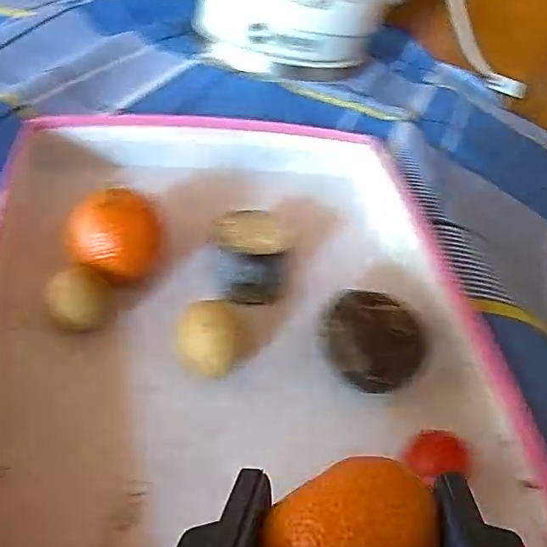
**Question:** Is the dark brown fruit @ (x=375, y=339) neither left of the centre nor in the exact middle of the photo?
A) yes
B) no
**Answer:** A) yes

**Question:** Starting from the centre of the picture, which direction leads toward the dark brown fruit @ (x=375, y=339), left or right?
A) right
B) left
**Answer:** A) right

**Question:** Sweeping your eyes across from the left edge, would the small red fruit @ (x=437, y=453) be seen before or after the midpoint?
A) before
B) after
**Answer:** B) after

